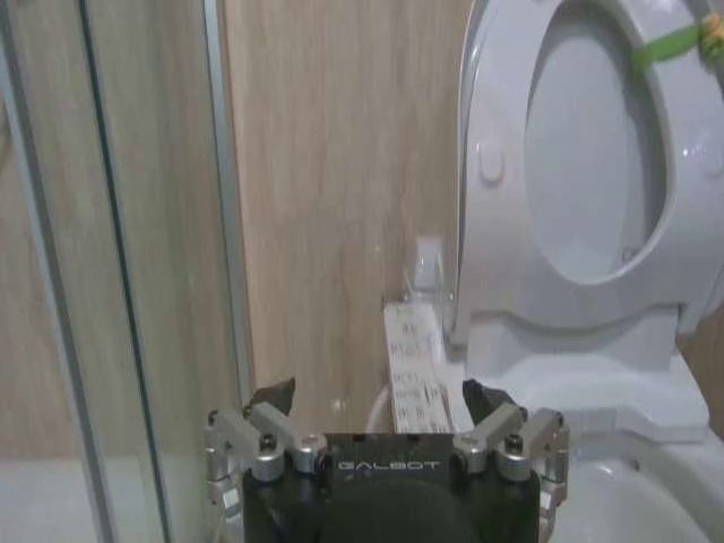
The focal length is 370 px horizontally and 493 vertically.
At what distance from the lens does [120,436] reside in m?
0.435

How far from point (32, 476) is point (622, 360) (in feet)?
4.243

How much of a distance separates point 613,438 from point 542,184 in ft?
1.006

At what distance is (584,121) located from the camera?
0.551m

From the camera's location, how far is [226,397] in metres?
0.802

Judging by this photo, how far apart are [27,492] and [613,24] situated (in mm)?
1386

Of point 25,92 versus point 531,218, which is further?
point 531,218

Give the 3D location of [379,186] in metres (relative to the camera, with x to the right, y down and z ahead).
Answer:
(0.036, -0.145, 0.793)

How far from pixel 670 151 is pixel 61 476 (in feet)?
4.383

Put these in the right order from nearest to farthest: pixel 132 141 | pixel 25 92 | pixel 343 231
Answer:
1. pixel 25 92
2. pixel 132 141
3. pixel 343 231

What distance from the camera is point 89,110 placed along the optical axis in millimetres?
380

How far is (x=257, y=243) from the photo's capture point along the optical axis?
0.798 meters

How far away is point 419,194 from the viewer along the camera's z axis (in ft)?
2.637

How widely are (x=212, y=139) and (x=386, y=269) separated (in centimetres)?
40.8

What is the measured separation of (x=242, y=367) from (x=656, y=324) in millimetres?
763

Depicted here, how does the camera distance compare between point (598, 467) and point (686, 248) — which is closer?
point (686, 248)

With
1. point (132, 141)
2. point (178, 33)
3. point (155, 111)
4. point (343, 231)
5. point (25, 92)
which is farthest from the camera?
point (343, 231)

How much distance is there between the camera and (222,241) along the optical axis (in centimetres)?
77.1

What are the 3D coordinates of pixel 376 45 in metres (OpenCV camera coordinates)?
(0.028, -0.353, 0.751)

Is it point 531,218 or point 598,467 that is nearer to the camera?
point 531,218

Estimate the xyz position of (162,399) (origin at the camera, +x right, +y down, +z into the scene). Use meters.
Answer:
(-0.303, 0.141, 0.558)

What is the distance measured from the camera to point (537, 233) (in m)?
0.556

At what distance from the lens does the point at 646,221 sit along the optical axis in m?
0.548
